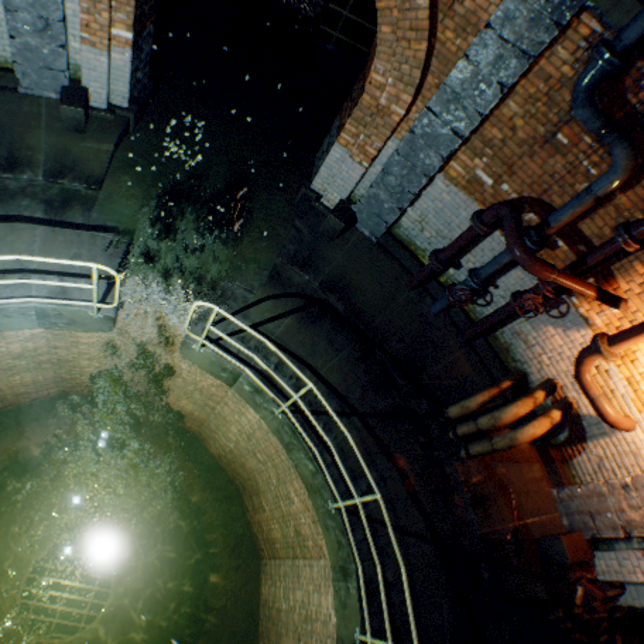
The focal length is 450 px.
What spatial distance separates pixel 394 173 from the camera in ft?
22.2

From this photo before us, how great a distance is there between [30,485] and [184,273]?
36.3 feet

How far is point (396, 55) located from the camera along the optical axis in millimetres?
5601

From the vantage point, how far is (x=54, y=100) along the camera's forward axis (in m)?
6.45

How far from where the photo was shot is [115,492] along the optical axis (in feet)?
48.1

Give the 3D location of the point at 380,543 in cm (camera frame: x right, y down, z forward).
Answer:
(76, 289, 617)

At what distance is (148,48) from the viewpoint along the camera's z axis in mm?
6850

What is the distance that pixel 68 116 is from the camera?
6.32 m

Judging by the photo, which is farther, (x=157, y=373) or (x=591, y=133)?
(x=157, y=373)

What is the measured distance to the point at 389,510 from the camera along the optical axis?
641 cm

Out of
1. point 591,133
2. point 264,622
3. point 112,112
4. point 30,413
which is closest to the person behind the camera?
point 591,133

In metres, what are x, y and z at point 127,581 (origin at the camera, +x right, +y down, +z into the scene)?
(-5.98, 7.90, 14.12)

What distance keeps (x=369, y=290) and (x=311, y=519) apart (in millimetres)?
3865

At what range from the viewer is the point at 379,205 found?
7.30 meters

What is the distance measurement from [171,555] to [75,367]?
898 centimetres

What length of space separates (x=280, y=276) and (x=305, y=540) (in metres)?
4.49

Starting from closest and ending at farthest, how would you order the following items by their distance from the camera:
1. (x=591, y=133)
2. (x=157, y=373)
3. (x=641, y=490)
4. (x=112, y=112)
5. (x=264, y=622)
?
(x=591, y=133) → (x=641, y=490) → (x=112, y=112) → (x=157, y=373) → (x=264, y=622)

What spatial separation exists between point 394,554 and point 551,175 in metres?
5.31

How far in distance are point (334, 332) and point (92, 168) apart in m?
4.49

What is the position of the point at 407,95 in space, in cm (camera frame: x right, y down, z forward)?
(113, -303, 589)

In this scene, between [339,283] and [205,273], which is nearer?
[205,273]

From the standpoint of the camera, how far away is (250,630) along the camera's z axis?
10.1m

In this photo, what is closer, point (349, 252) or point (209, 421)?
point (349, 252)
